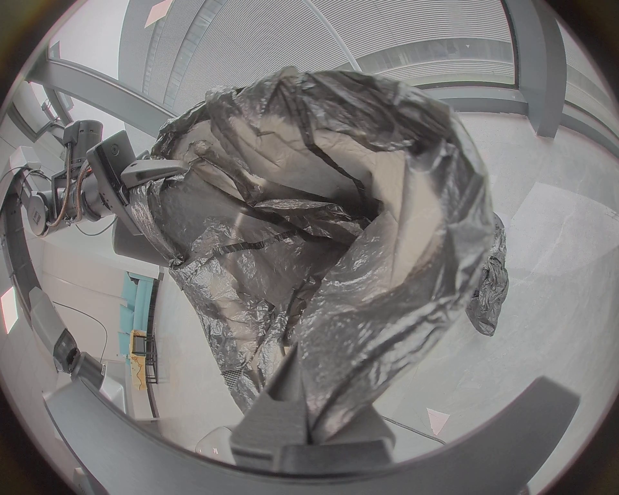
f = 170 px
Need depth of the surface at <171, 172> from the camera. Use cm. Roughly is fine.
11 cm
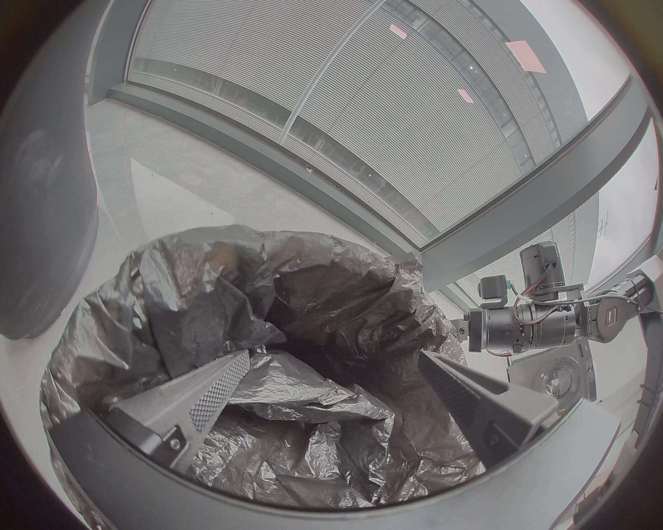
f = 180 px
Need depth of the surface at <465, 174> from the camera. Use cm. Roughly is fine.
42 cm
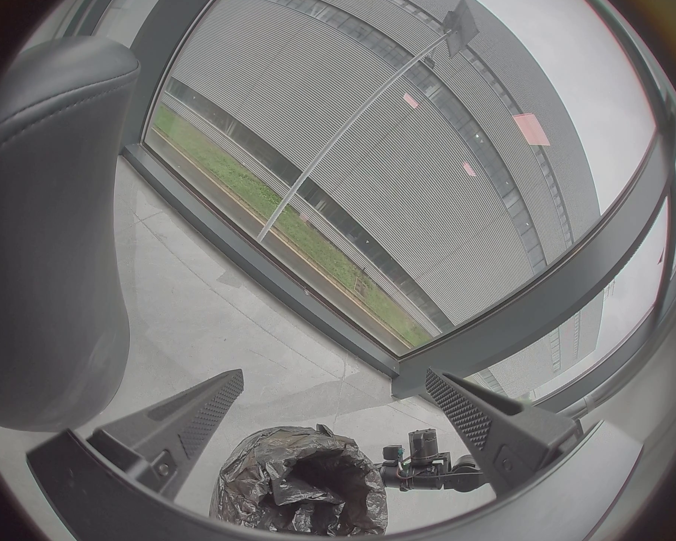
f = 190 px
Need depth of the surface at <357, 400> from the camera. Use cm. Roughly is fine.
56 cm
